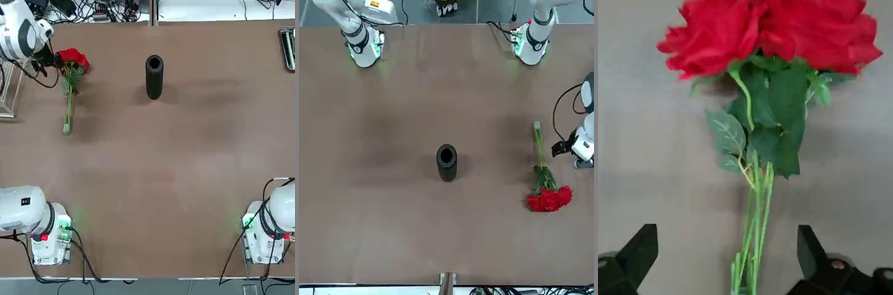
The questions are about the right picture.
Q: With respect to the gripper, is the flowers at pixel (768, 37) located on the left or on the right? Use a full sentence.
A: Compared with the jaws, the flowers at pixel (768, 37) are off to the right.
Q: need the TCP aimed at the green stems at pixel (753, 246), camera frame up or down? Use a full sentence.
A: In image space, the end effector points at the green stems at pixel (753, 246) after moving down.
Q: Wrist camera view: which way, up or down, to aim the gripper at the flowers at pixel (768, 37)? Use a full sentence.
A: From the wrist cam's viewpoint, getting the tool on the flowers at pixel (768, 37) means going up.
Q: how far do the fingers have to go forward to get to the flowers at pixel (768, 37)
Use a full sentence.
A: Projected onto the approach axis, the distance from the fingertips to the flowers at pixel (768, 37) comes to 1.5 inches.
